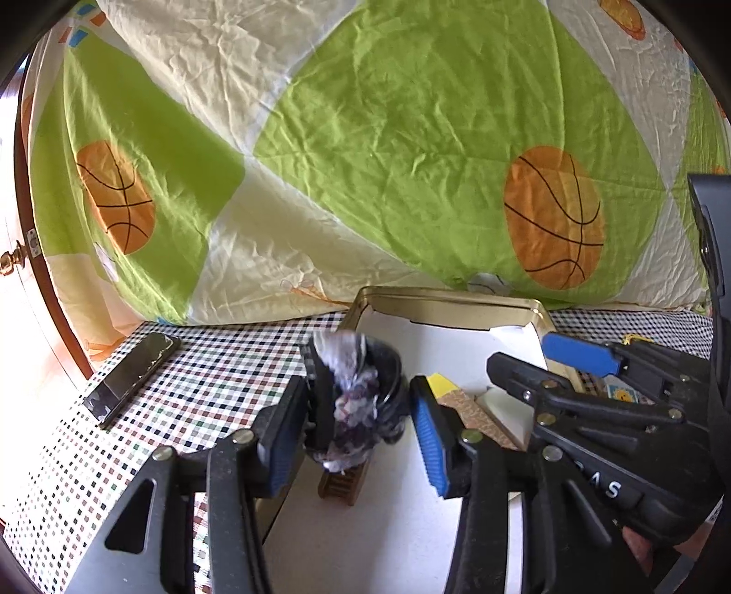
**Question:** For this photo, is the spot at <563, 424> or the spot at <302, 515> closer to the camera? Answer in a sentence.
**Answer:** Of the spot at <563, 424> and the spot at <302, 515>, the lower depth value goes to the spot at <563, 424>.

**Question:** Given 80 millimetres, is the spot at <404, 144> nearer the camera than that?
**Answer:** No

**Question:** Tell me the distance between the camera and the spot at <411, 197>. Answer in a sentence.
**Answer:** The distance from the camera to the spot at <411, 197> is 231 millimetres.

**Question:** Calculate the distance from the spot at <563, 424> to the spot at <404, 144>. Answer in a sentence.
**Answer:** The actual distance between the spot at <563, 424> and the spot at <404, 144> is close to 225 millimetres.

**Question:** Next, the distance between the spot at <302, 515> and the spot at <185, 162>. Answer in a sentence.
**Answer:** The Euclidean distance from the spot at <302, 515> to the spot at <185, 162> measures 330 millimetres.

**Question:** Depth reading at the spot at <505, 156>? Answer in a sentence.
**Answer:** The distance between the lens and the spot at <505, 156> is 197 millimetres.

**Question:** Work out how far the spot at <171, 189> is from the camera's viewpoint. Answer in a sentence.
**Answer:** The z-distance from the camera to the spot at <171, 189> is 228 millimetres.

